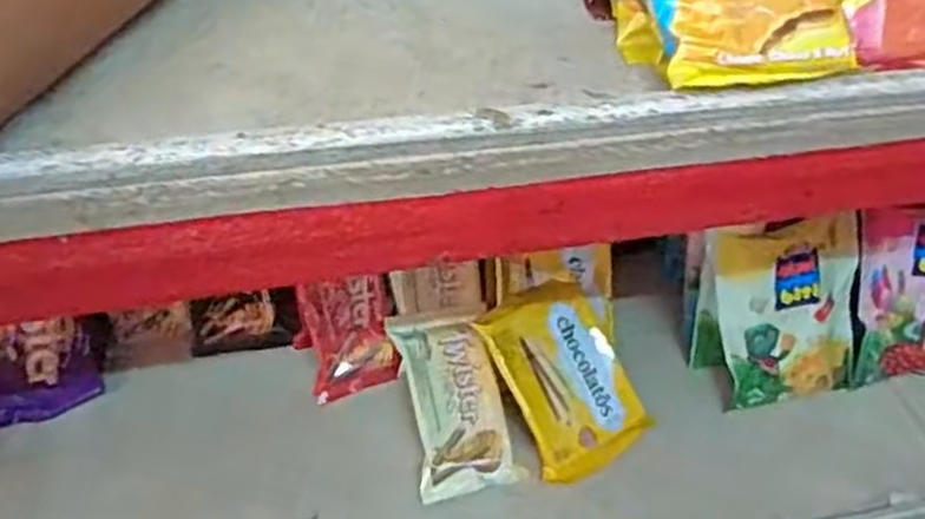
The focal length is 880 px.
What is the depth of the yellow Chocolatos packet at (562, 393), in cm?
65.6
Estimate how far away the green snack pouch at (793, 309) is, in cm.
67.7
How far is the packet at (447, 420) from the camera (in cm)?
65.4
